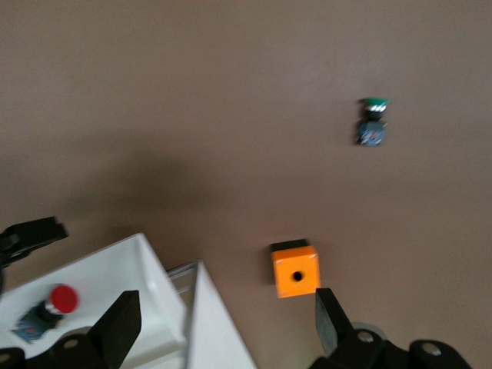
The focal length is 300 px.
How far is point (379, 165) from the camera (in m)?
0.54
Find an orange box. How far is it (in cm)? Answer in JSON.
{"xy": [294, 257], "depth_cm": 51.4}
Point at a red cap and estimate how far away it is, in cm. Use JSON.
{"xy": [64, 297], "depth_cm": 38.7}
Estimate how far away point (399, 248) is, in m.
0.59
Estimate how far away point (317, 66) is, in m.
0.49
